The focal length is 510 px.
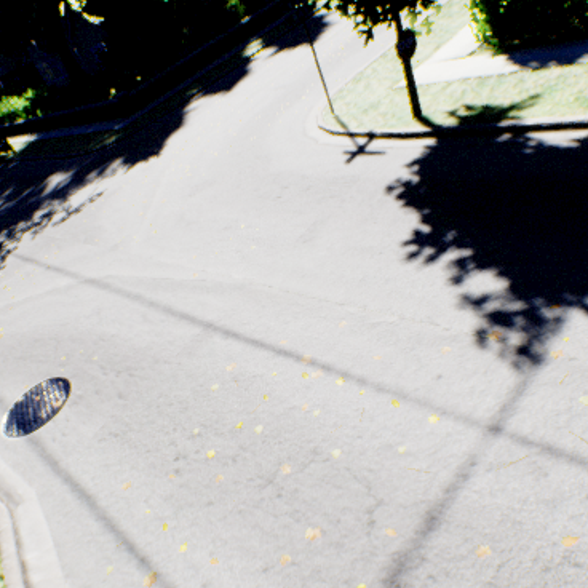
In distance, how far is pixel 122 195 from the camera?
13.9 meters

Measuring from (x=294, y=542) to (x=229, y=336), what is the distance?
3233mm

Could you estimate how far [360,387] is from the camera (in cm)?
536

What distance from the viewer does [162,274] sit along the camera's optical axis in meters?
9.17

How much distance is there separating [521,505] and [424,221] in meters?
4.42

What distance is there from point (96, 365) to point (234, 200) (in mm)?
4609

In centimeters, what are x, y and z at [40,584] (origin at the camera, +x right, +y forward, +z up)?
(-252, 476, -288)

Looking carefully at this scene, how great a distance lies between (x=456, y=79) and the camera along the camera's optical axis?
36.1ft

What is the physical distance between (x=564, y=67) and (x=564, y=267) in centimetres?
549

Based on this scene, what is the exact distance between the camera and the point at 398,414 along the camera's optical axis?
16.1 ft

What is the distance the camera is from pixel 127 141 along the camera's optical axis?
1892cm

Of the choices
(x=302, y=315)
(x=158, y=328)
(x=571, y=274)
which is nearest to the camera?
(x=571, y=274)

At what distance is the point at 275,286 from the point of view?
24.6 feet

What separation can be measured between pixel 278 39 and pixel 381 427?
22180mm

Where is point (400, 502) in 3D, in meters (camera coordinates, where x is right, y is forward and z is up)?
(0.87, 4.21, -1.73)

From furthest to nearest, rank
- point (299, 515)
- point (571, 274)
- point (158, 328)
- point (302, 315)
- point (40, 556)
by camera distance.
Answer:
point (158, 328)
point (302, 315)
point (571, 274)
point (40, 556)
point (299, 515)

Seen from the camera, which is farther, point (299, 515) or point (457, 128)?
point (457, 128)

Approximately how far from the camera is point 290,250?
8.19m

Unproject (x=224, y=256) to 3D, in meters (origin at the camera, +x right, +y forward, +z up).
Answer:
(-1.23, 8.83, 0.63)

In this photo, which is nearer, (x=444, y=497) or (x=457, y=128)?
(x=444, y=497)

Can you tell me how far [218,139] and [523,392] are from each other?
1189 cm

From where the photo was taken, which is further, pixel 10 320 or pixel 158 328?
pixel 10 320

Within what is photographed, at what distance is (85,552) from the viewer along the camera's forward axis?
4.89 meters
